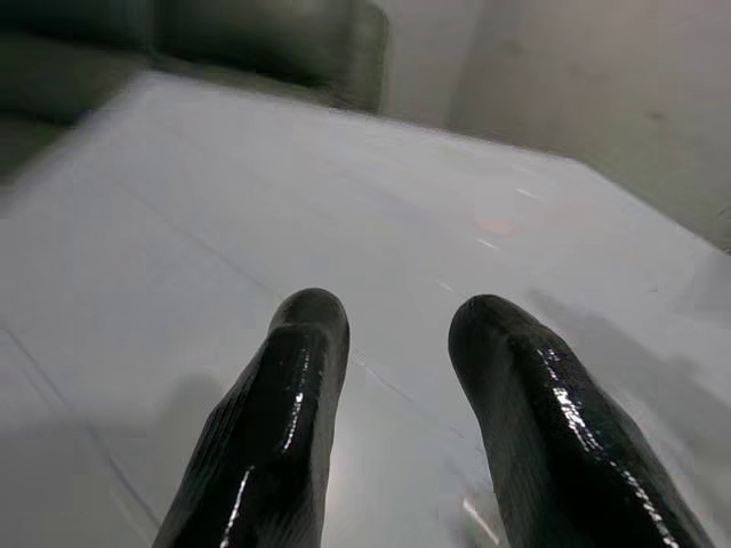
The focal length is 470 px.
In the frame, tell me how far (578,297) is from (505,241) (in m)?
0.09

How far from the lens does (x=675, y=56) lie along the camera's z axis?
37.74 inches

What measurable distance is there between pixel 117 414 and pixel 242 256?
0.466ft

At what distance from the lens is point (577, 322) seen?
0.34 meters

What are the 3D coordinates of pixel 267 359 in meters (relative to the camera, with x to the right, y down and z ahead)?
(-0.016, 0.013, 0.069)

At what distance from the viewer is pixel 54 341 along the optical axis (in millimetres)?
200

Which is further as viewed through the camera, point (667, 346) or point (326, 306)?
point (667, 346)

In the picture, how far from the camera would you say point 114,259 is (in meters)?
0.26

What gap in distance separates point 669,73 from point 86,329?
1151mm

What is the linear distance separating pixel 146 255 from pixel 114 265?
0.068ft

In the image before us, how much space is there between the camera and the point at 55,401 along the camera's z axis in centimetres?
17.5

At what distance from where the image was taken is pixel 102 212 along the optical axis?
0.999ft

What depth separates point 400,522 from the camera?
0.17m

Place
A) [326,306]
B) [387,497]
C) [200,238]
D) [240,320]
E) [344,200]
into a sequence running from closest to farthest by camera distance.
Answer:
1. [326,306]
2. [387,497]
3. [240,320]
4. [200,238]
5. [344,200]

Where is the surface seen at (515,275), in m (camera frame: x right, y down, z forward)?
(0.117, 0.004, 0.384)

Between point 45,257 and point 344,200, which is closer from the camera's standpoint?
point 45,257

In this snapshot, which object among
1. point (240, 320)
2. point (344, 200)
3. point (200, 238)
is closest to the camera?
point (240, 320)

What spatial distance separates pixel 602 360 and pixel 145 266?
0.29 meters

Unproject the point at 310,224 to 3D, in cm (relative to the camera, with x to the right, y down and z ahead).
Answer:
(-5.1, -3.8, 37.1)

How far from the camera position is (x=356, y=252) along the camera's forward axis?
347 mm

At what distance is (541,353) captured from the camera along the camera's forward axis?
0.07 meters
